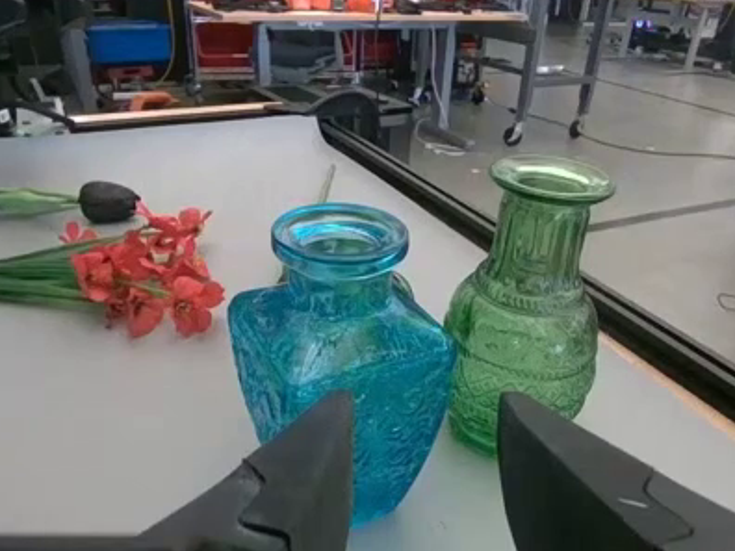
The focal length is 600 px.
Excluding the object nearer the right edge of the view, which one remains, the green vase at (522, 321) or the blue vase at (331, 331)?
The blue vase
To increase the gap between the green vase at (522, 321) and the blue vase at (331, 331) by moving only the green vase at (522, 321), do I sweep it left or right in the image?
Right
